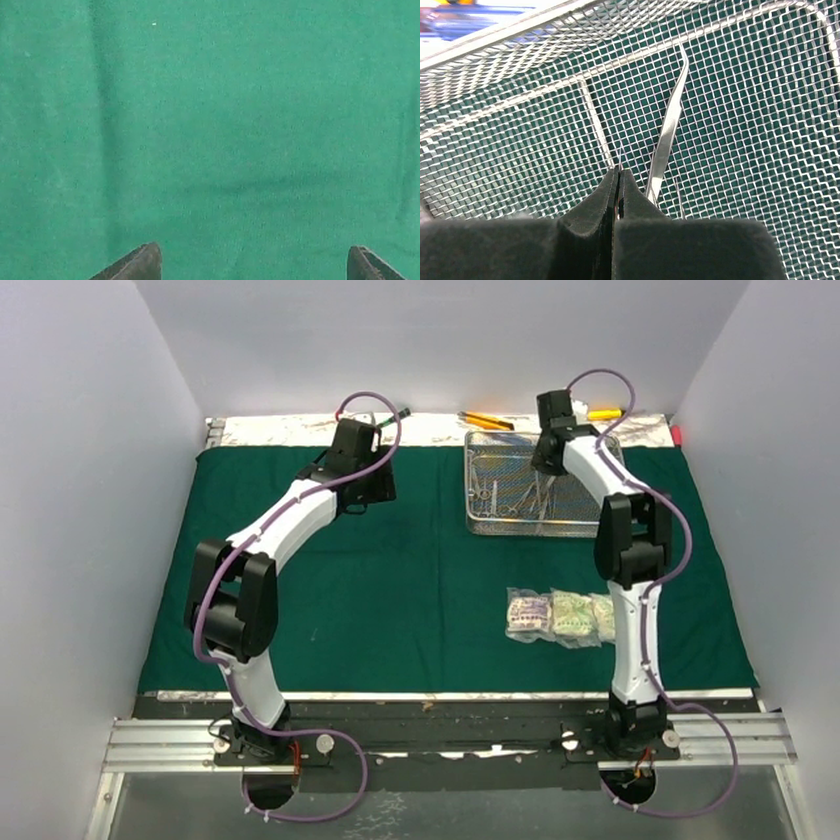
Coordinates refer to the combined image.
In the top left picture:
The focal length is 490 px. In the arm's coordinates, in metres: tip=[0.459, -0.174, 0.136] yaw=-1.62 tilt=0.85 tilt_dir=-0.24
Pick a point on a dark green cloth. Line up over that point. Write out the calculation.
Dark green cloth: at (247, 78)
Spot straight below the gripper: (217, 222)
Error right in the image ≈ 0.015 m
Error up in the image ≈ 0.075 m
Image right, in the arm's axes = (cos(yaw), sin(yaw)) = (cos(-1.62), sin(-1.62)) = (-0.049, -0.999)
Image up, in the arm's axes = (-sin(yaw), cos(yaw)) = (0.999, -0.049)
Move = error right * image right + error up * image up = 0.015 * (-0.049, -0.999) + 0.075 * (0.999, -0.049) = (0.074, -0.019) m
Goal = tip + move = (0.459, -0.174) + (0.074, -0.019) = (0.533, -0.193) m
Distance to move = sqrt(0.074^2 + (-0.019)^2) = 0.076 m
Already lined up (within 0.02 m)? 0.076 >= 0.02, so no
